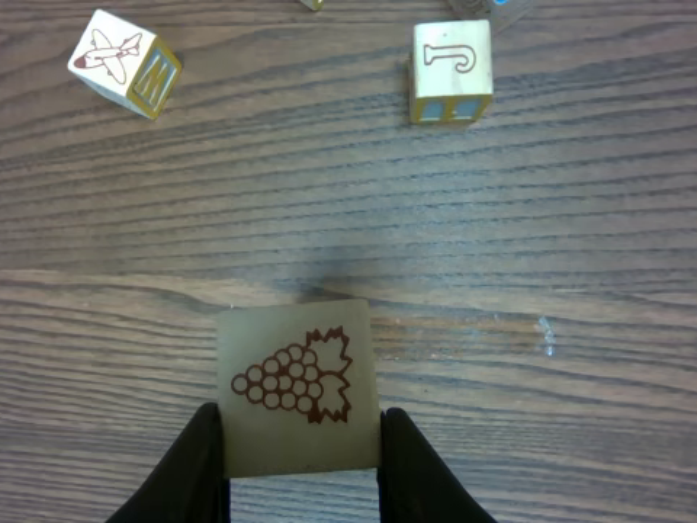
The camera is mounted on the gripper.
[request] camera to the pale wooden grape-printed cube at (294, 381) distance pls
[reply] Roughly 8.7 centimetres.
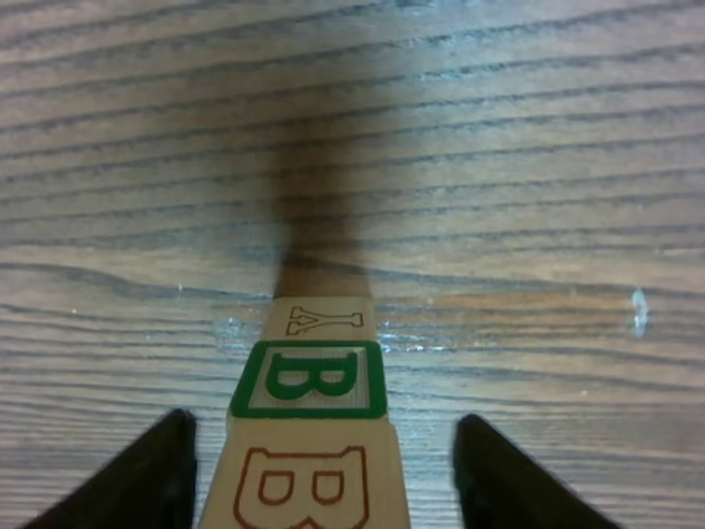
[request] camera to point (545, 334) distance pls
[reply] Roughly 14.8 centimetres.
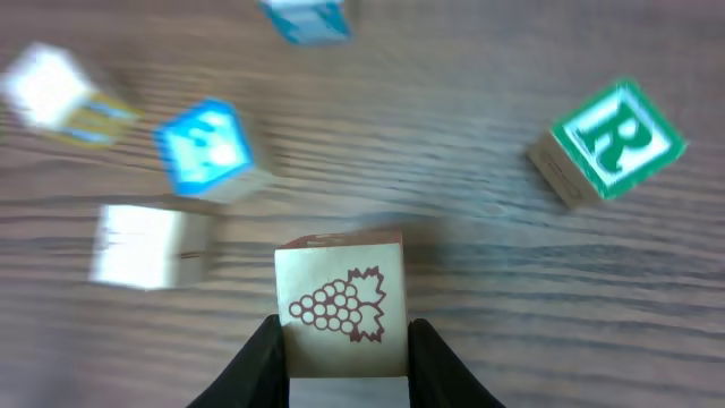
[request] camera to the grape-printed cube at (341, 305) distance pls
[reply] Roughly 8.4 centimetres.
